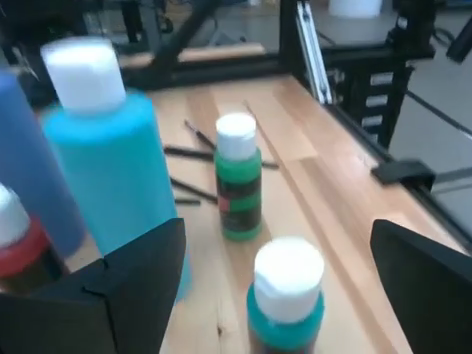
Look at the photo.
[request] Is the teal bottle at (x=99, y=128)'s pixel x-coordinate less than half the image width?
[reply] Yes
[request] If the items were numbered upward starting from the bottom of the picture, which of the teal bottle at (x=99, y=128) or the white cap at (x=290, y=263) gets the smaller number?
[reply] The white cap
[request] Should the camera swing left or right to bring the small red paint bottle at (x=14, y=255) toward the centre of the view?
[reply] Left
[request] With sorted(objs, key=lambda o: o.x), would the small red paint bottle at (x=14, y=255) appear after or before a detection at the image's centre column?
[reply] Before
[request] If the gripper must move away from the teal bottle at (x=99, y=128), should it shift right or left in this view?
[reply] Right
